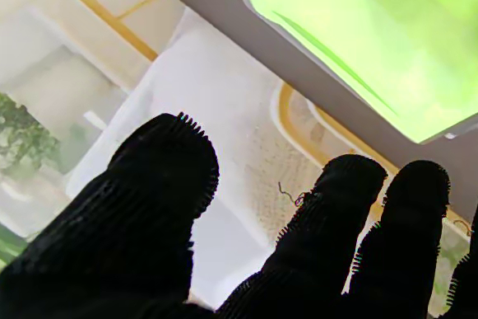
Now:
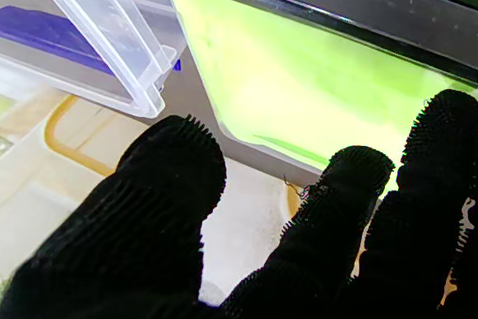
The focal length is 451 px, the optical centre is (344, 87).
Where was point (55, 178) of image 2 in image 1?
[56, 8]
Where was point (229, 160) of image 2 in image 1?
[231, 42]
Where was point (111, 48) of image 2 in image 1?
out of view
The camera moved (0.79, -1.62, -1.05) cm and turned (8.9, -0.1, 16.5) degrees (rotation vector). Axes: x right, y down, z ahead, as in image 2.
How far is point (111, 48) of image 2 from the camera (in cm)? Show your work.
In image 1: out of view, so can't triangulate
Depth ≈ 20.0 cm
